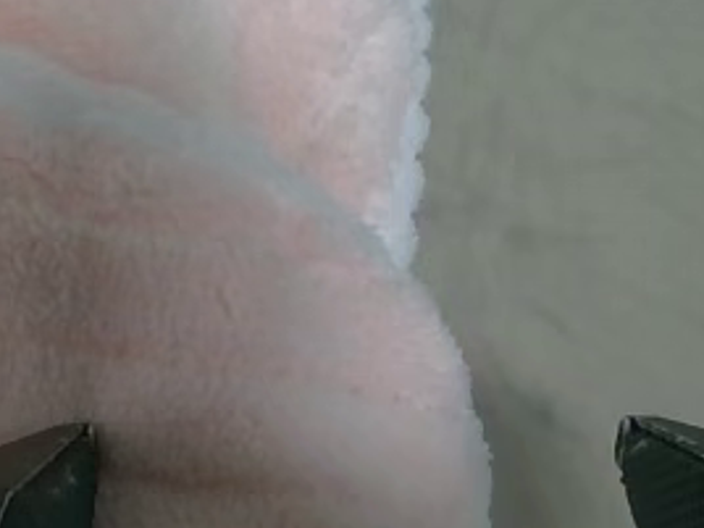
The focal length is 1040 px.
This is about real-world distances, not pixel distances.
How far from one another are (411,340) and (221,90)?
1.42 inches

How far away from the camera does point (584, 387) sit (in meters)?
0.143

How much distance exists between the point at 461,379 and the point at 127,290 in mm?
36

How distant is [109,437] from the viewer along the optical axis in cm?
9.5

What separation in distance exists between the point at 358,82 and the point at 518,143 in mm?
45

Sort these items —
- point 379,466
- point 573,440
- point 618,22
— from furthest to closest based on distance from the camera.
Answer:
1. point 618,22
2. point 573,440
3. point 379,466

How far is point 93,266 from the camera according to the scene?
0.319ft

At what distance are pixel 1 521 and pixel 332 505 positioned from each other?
35 mm

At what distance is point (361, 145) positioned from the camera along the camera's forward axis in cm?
12.7

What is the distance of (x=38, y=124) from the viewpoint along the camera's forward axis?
0.098 m

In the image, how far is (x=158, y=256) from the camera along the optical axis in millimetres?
99

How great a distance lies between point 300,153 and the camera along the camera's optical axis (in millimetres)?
120

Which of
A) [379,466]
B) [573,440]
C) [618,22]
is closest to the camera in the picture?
[379,466]

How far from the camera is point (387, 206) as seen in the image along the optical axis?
13.0 centimetres

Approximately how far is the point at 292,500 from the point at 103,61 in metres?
0.051

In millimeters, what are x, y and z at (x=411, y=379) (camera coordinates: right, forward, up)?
(6, 103, -12)

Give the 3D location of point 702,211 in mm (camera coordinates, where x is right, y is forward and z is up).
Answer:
(56, 173, 8)

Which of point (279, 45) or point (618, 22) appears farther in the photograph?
point (618, 22)

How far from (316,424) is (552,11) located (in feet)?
0.348

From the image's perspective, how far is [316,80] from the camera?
123 mm

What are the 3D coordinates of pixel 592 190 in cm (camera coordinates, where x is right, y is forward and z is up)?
(3.7, 16.7, 1.1)
